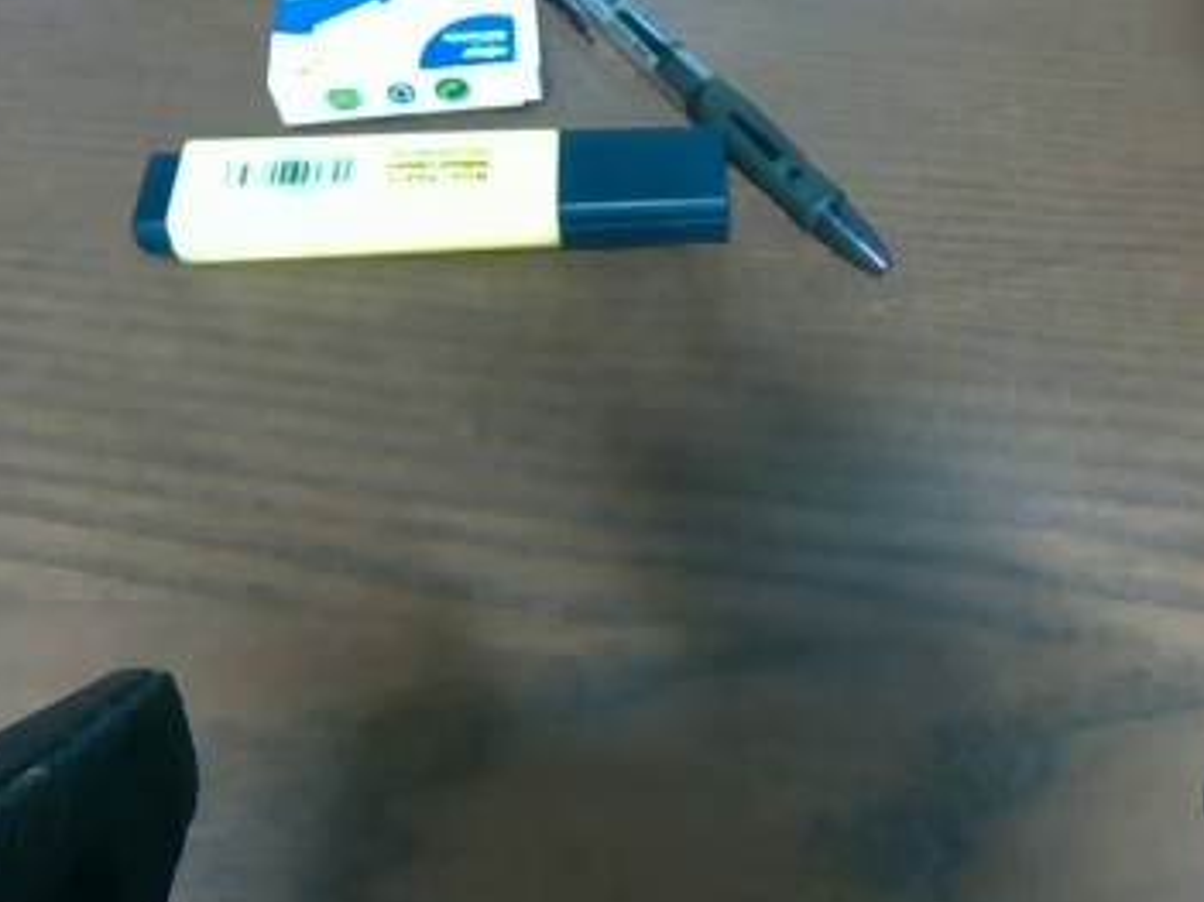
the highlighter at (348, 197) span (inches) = 4.5
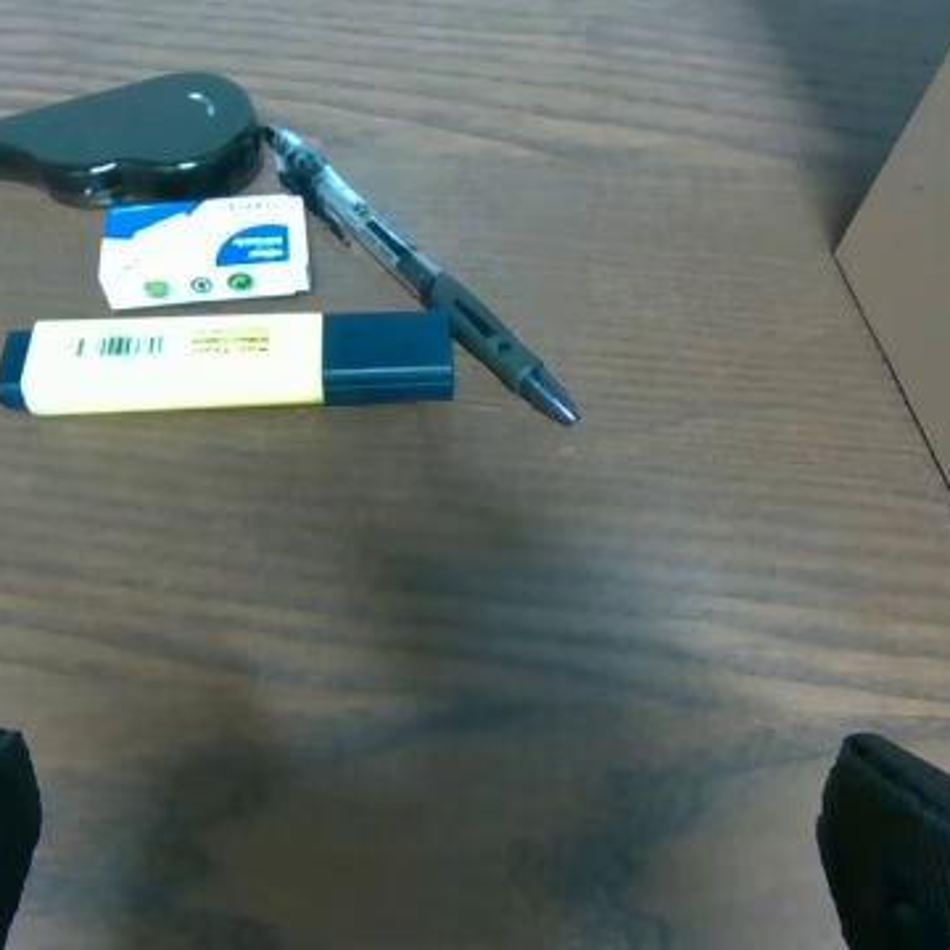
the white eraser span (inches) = 2.2
